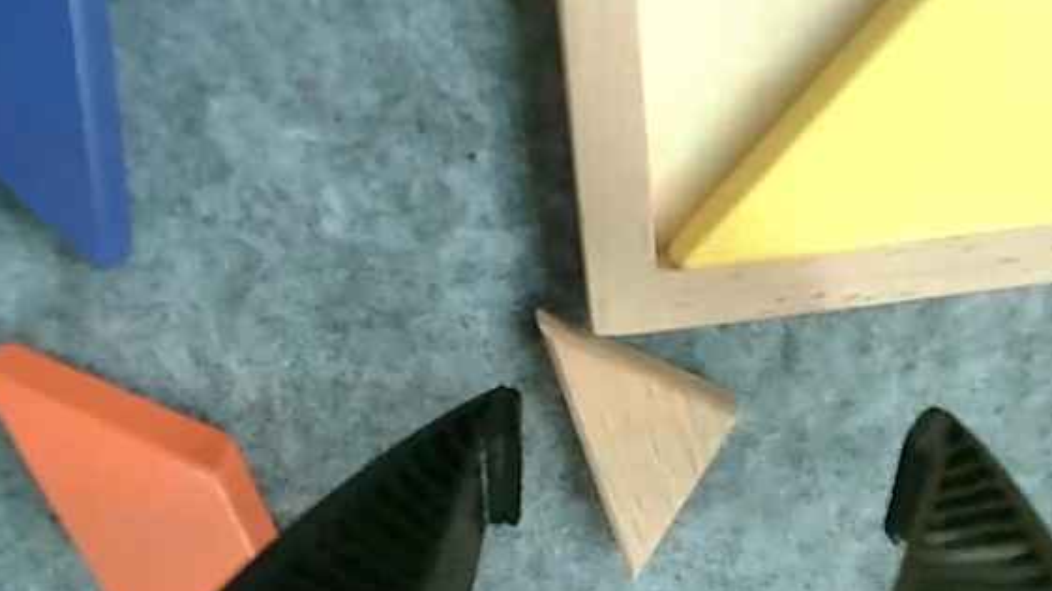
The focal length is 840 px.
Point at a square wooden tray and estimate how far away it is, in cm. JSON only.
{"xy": [584, 47], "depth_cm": 10.5}
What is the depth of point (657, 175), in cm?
11.8
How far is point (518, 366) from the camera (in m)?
0.130
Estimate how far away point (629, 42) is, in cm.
10.6
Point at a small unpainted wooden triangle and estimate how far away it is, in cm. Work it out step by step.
Location: (640, 432)
Edges: (582, 445), (728, 392)
Span in pixels = √((728 − 582)² + (445 − 392)²) = 155 px
Real span ≈ 2.4 cm
Distance = focal length × real span / span in pixels = 840 × 2.4 / 155 = 13.0 cm
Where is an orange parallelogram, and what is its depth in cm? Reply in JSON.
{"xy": [124, 460], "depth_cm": 11.7}
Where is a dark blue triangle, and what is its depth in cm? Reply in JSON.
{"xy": [30, 10], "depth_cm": 9.7}
